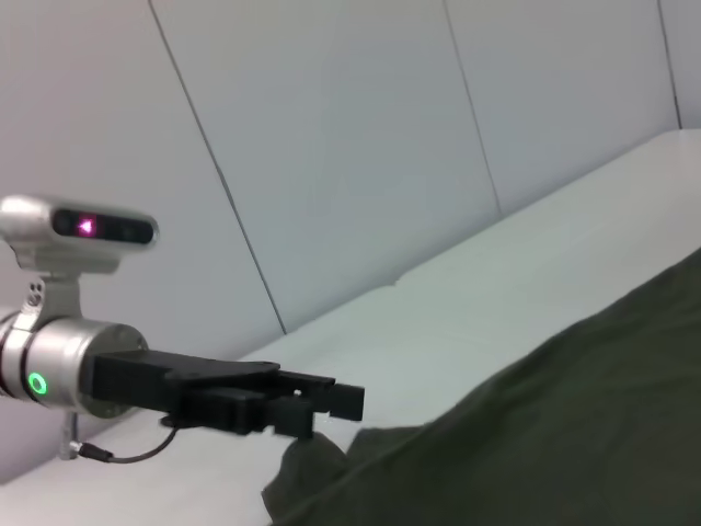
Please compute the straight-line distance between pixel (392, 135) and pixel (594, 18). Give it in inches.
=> 15.4 in.
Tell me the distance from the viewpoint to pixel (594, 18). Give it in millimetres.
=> 1042 mm.
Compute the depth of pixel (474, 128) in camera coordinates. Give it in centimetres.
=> 99.4 cm.
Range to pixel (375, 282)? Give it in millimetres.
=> 960 mm.
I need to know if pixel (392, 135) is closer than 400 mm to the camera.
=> No.
